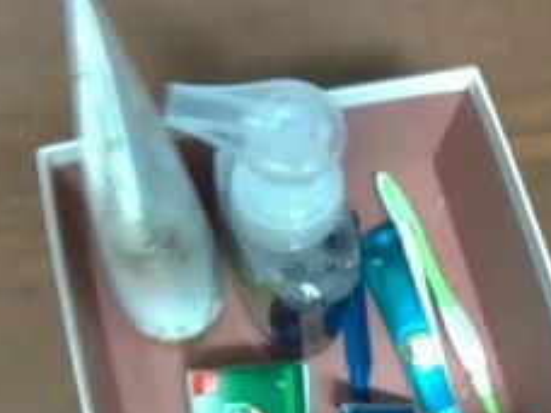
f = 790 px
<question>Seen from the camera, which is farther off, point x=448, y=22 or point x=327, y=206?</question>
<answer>Point x=448, y=22.</answer>
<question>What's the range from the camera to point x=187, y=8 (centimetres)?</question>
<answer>Roughly 46.7 cm.</answer>
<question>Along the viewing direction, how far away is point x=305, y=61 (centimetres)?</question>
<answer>Roughly 45.5 cm.</answer>
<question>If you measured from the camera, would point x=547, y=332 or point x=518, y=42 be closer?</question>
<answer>Point x=547, y=332.</answer>
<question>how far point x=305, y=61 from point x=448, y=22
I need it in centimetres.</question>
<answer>Roughly 8.9 cm.</answer>
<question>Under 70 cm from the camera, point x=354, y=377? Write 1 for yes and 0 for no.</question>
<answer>1</answer>
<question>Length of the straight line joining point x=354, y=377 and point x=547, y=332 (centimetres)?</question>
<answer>Roughly 10.0 cm.</answer>
